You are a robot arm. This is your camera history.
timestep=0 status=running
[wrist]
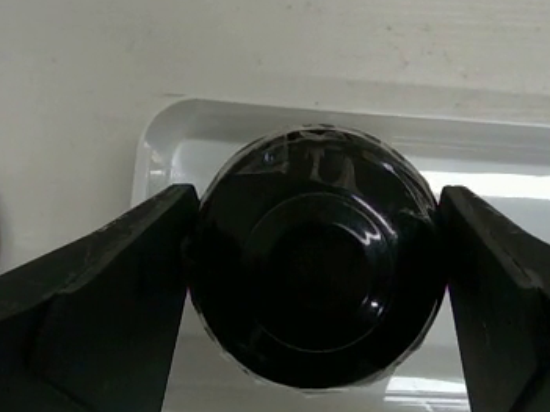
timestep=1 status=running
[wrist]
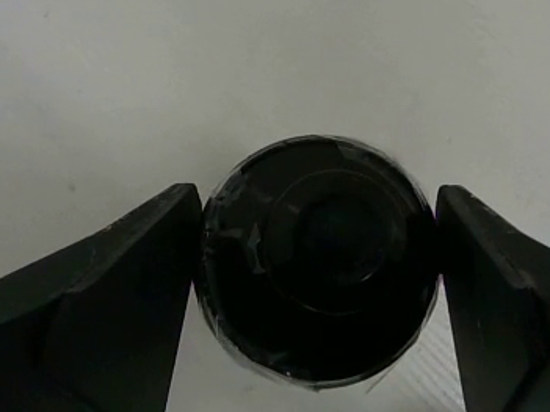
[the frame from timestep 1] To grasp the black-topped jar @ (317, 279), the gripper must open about 2 inches.
